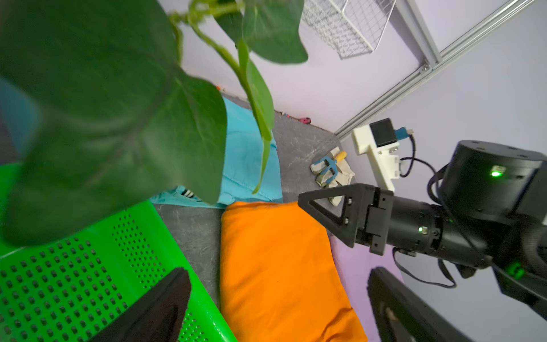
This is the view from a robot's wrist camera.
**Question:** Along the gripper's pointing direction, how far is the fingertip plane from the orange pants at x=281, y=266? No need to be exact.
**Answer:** 17 cm.

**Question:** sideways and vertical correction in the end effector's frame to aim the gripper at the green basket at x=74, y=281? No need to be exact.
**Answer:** Left 21 cm, down 10 cm.

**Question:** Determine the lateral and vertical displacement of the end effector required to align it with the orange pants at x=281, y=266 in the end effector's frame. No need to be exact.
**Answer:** Right 1 cm, down 22 cm.

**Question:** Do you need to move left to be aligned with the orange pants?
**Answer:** No.

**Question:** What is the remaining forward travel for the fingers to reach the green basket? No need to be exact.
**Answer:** 7 cm.

